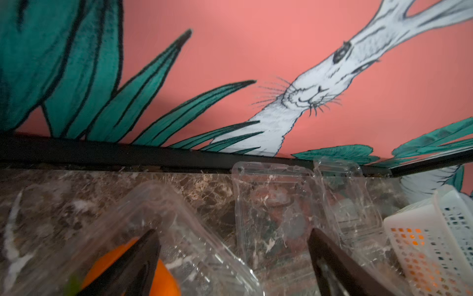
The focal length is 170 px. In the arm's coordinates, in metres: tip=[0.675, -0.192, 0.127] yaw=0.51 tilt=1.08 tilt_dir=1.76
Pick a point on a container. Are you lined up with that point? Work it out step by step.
Container: pixel (278, 192)
Spot straight below the gripper: (183, 241)
Gap right in the image ≈ 0.137 m
Gap up in the image ≈ 0.062 m
Image right, in the arm's axes = (cos(yaw), sin(yaw)) = (cos(0.51), sin(0.51)) = (0.873, 0.488)
Image up, in the arm's axes = (-sin(yaw), cos(yaw)) = (-0.488, 0.873)
Move = gap right × image right + gap up × image up = 0.137 × (0.873, 0.488) + 0.062 × (-0.488, 0.873) = (0.089, 0.121) m
Target = tip + move = (0.675, -0.192) + (0.089, 0.121) = (0.764, -0.071) m
Distance to move = √(0.089² + 0.121²) = 0.150 m
Lined up (within 0.02 m)? 0.150 ≥ 0.02, so no
